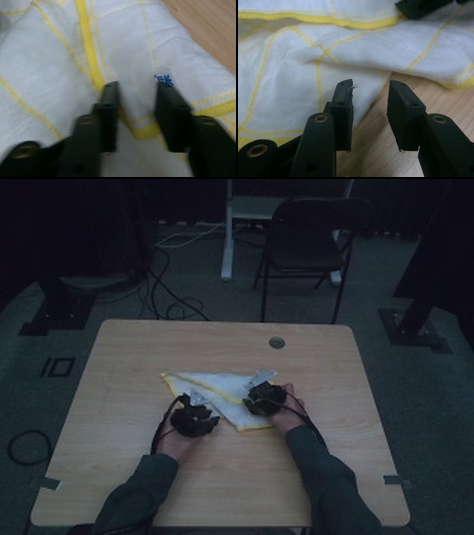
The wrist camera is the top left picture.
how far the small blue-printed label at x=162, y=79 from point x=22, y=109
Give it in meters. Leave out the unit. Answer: 0.075
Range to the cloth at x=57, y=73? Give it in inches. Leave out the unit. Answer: 3.4
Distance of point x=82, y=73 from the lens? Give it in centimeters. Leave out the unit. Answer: 9.7
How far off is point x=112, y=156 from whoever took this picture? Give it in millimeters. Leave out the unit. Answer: 87
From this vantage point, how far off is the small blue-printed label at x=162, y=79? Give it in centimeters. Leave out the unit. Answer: 9.6
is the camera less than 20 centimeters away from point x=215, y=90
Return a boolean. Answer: True
